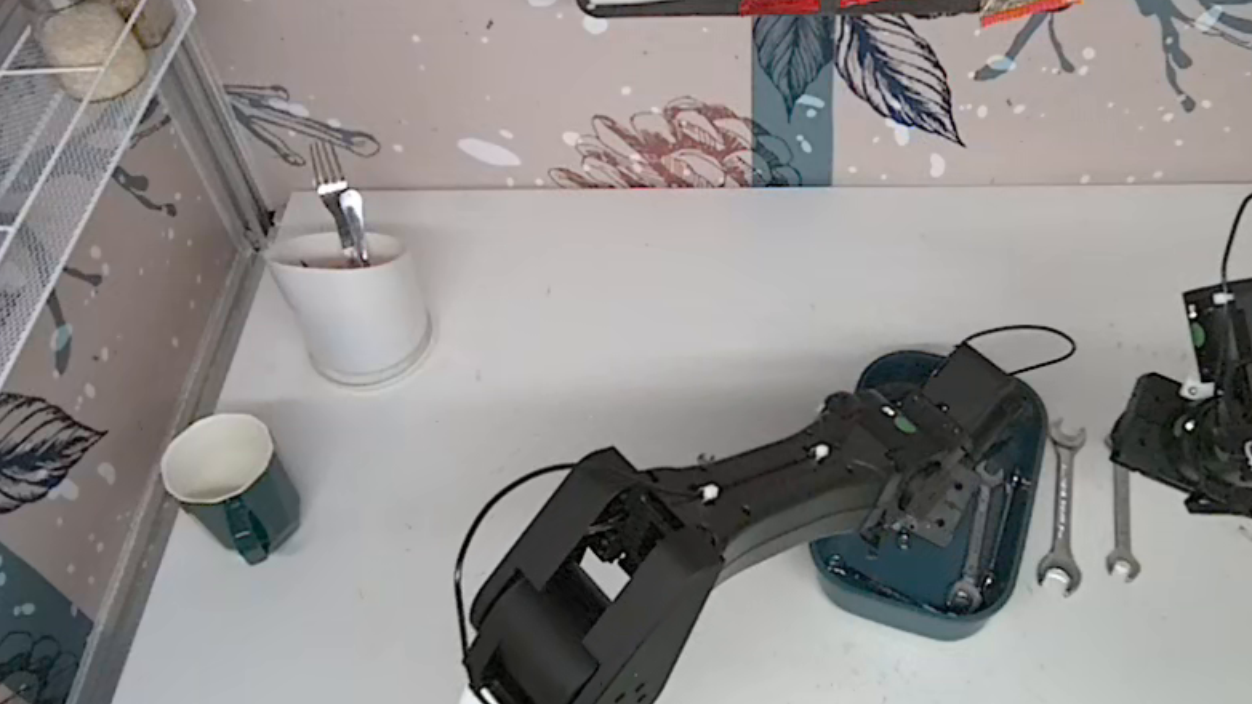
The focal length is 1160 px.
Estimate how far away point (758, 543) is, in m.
0.63
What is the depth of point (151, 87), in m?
0.88
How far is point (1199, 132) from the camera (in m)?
1.23
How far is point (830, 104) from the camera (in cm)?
120.9
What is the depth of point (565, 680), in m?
0.56
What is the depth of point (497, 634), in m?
0.59
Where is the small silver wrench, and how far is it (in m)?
(1121, 557), 0.972 m
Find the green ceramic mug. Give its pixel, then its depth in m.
(223, 468), 0.963 m
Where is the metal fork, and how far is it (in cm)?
(343, 199), 107.7 cm
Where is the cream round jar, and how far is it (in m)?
(90, 50), 0.847 m
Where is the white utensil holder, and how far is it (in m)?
(364, 325), 1.029 m
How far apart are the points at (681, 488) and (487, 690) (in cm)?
14.3
